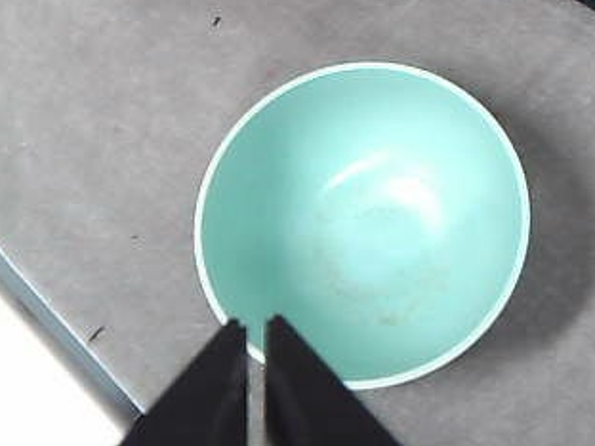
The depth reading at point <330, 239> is 35.7 cm.
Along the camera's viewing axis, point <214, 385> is 10.1 cm out.
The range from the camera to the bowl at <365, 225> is 35.5 cm.
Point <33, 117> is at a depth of 42.2 cm.
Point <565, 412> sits 32.1 cm from the camera.
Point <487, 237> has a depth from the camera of 32.0 cm.
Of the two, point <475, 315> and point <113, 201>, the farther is point <113, 201>.
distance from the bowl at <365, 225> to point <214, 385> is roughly 25.7 cm
